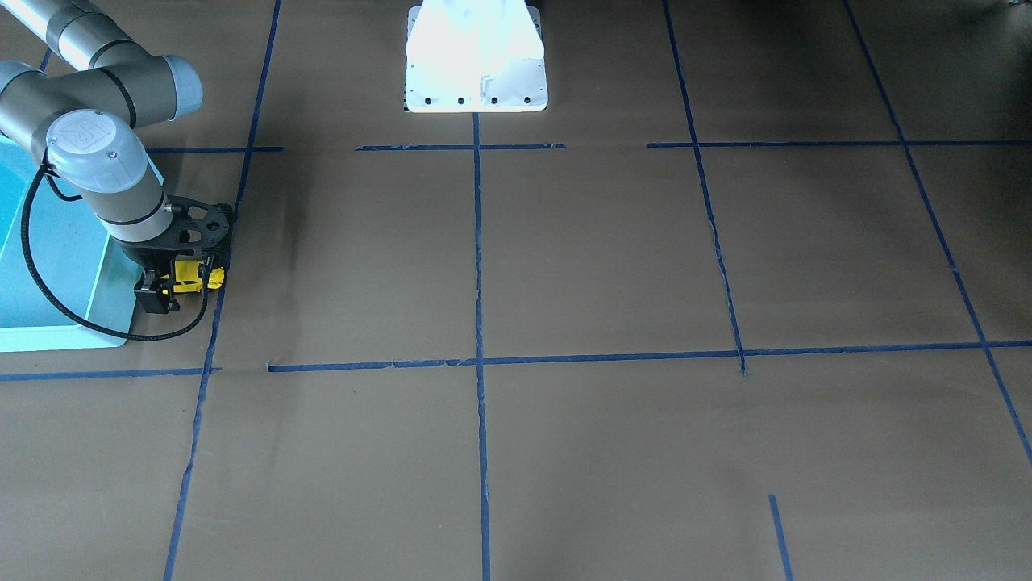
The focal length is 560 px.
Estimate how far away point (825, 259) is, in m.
0.932
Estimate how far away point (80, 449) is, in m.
0.756
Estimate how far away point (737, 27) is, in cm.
114.8
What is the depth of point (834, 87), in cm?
108.9
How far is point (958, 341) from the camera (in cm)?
88.2
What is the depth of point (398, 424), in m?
0.790
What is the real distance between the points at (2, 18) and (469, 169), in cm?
95.6
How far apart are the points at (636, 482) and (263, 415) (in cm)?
53.3
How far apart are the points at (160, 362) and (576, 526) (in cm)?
63.9
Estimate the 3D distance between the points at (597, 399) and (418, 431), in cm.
26.2
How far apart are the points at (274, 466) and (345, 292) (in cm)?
26.9
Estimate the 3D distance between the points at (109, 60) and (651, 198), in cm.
79.0
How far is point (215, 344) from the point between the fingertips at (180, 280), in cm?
11.2
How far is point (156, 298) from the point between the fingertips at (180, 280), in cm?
11.2
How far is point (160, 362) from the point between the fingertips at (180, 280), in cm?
12.3
